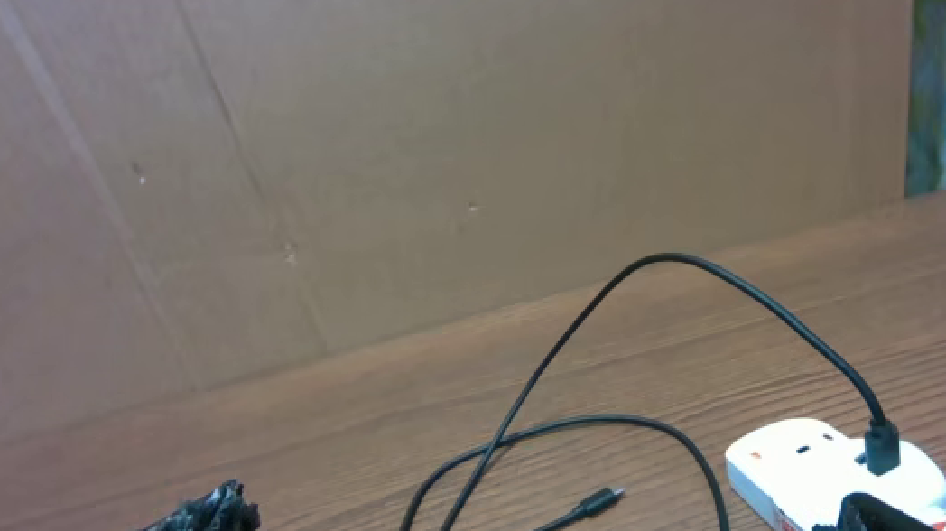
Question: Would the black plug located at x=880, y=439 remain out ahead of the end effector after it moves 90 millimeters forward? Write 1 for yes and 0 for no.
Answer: 1

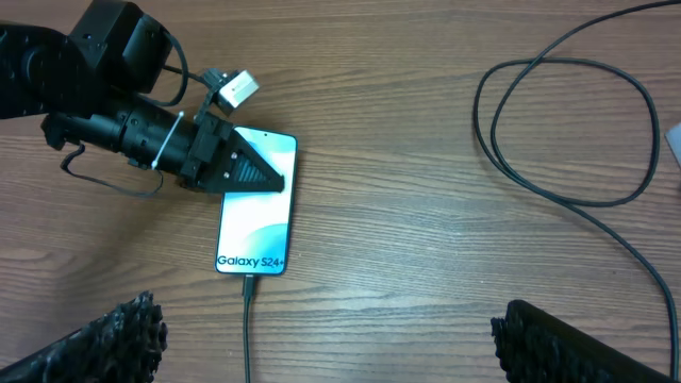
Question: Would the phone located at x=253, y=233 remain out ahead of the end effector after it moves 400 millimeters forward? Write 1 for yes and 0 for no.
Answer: 0

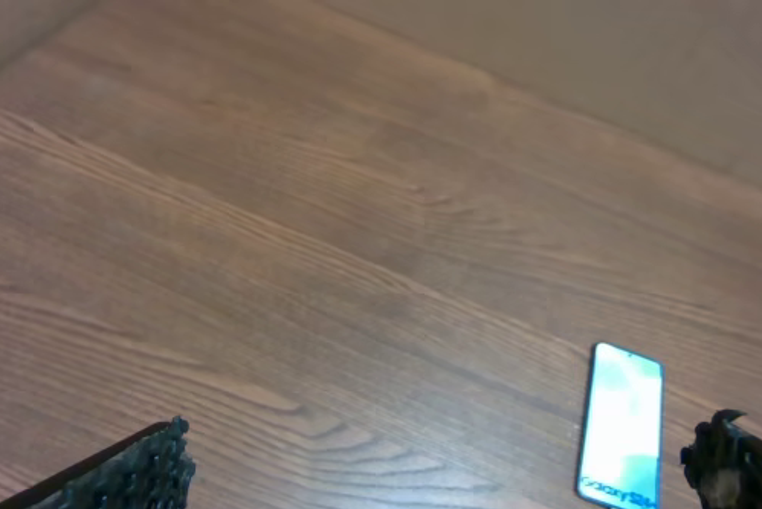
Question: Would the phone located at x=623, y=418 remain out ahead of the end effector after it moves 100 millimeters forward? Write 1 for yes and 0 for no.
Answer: 1

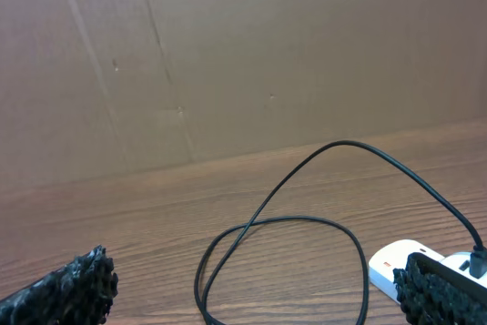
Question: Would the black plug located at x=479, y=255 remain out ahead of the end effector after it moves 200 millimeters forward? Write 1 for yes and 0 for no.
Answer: 0

